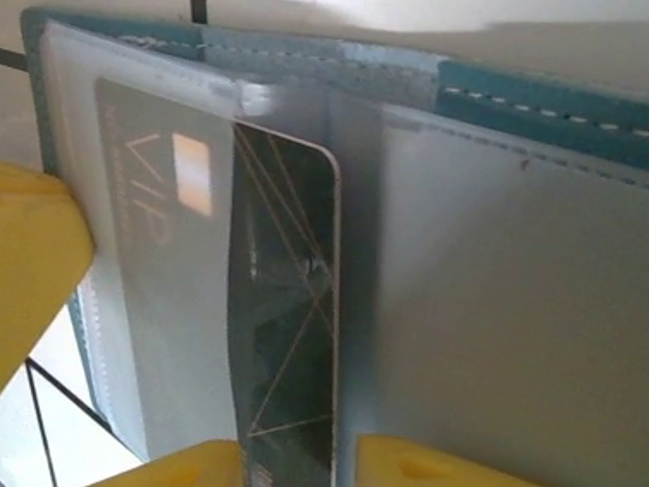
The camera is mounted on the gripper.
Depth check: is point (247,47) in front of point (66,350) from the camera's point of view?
Yes.

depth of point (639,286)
Approximately 6.7 cm.

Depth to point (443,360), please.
Approximately 8.6 cm.

